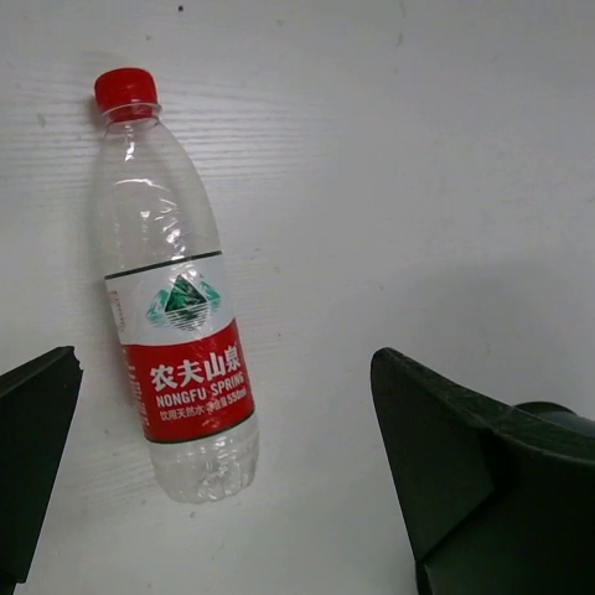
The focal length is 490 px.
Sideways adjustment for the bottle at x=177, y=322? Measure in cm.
Something like 2.5 cm to the left.
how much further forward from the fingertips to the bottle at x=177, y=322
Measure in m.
Something like 0.060 m.
